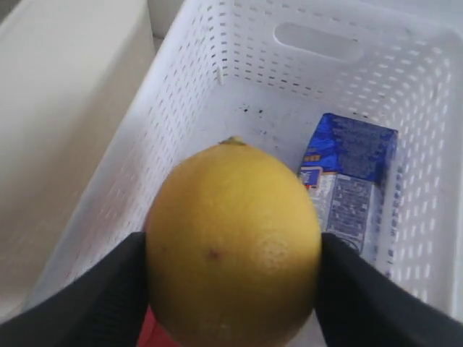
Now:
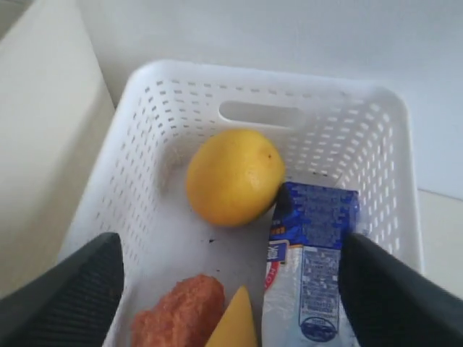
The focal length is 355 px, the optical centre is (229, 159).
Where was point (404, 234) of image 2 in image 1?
[444, 173]
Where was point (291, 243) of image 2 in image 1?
[324, 170]
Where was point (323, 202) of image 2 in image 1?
[363, 137]
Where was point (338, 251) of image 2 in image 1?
[371, 182]
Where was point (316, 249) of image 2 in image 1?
[349, 178]
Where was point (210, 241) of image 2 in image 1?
hidden
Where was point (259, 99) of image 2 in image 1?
[320, 24]
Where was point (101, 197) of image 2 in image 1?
[157, 94]
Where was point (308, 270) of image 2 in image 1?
[339, 196]
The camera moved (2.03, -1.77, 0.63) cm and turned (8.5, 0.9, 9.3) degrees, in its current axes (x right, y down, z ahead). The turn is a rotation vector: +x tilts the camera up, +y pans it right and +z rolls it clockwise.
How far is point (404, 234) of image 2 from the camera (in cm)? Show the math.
Same point in image 1: (444, 173)
Lens distortion: small
With the camera's turn undone = (444, 173) rotated by (-8.5, -0.9, -9.3) degrees = (442, 191)
Shift in y = 191 - 234 = -43 px
Pixels from centre = 191 - 159 = 32 px
Depth = (focal length * move down - pixels from centre * move ahead) / shift = (355 * (-1.77) - 32 * 0.63) / (-43) = (-628.35 - 20.16) / (-43) = -648.51 / (-43) = 15.1 cm
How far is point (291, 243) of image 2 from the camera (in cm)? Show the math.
Same point in image 1: (324, 170)
Lens distortion: small
With the camera's turn undone = (324, 170) rotated by (-8.5, -0.9, -9.3) degrees = (324, 208)
Shift in y = 208 - 243 = -35 px
Pixels from centre = 208 - 159 = 49 px
Depth = (focal length * move down - pixels from centre * move ahead) / shift = (355 * (-1.77) - 49 * 0.63) / (-35) = (-628.35 - 30.87) / (-35) = -659.22 / (-35) = 18.8 cm
